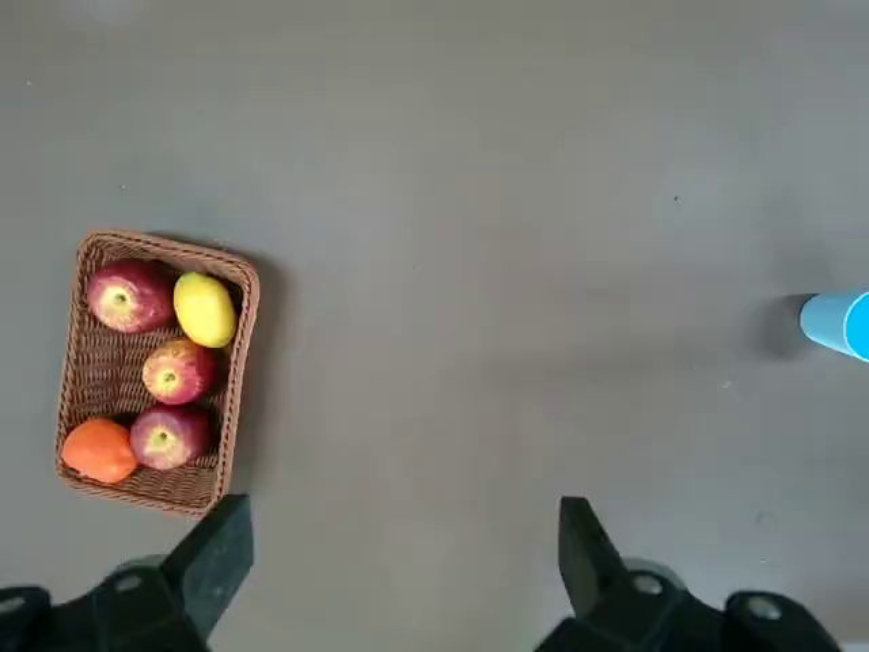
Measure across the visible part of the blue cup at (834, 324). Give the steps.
True size ≈ 6.1 cm
Endpoints: (834, 292), (834, 349)
Size in the image = 349 − 292 = 57 px
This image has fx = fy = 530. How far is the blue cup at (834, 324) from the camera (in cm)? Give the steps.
Depth = focal length × true size / size in the image = 530 × 6.1 / 57 = 56.7 cm
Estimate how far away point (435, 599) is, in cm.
66.4
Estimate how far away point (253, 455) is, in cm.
64.0
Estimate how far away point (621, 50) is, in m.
0.56
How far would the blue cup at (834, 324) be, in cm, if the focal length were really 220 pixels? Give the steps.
Depth = focal length × true size / size in the image = 220 × 6.1 / 57 = 23.5 cm
